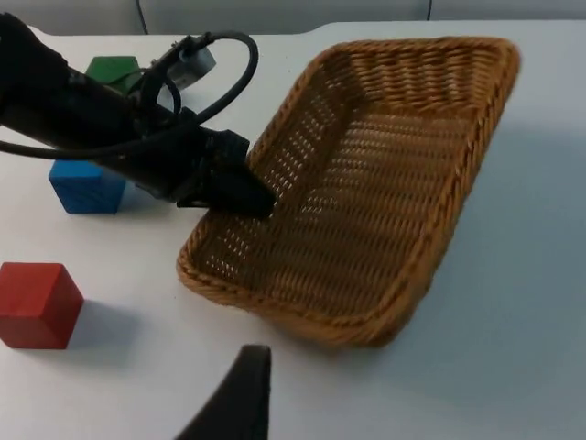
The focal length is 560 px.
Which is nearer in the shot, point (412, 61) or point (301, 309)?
point (301, 309)

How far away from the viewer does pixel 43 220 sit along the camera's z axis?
54.3 cm

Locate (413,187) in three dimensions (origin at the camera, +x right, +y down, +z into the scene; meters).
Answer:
(0.108, -0.043, 0.498)

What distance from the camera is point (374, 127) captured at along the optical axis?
0.571 m

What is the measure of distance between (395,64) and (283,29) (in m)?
0.327

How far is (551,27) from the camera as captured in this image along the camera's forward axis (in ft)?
2.335

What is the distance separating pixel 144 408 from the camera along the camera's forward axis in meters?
0.410

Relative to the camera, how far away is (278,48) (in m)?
0.723

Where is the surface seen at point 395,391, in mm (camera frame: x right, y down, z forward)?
(75, 113, 406)

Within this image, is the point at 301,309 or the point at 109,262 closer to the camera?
the point at 301,309

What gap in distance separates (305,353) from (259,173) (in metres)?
0.169

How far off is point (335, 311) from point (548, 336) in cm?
16.3

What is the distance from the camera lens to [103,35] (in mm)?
846

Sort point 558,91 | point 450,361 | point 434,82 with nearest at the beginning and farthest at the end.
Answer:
point 450,361 < point 434,82 < point 558,91

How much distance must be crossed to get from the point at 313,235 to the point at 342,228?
0.087 ft

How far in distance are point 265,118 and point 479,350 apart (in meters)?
0.346

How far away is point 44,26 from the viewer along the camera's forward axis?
33.41 inches

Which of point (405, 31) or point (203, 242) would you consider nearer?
point (203, 242)

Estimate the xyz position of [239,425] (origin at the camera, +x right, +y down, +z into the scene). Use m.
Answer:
(-0.008, 0.027, 0.080)

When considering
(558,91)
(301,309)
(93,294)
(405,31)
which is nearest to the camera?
(301,309)

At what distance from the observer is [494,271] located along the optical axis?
470mm

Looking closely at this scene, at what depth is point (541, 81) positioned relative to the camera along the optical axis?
63.9 cm

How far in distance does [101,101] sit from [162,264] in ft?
0.552
